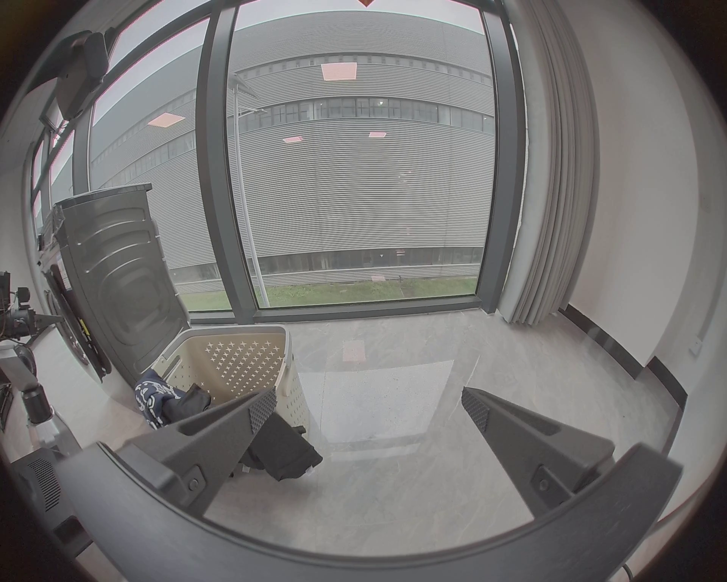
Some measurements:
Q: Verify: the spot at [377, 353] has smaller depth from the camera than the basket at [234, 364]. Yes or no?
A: No.
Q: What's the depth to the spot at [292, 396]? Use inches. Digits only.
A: 16.8
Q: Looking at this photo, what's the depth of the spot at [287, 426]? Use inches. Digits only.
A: 12.5
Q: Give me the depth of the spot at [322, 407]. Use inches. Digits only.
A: 25.0
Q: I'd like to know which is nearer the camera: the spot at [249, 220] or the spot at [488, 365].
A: spot at [488, 365]
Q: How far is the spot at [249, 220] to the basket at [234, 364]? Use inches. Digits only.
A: 29.0
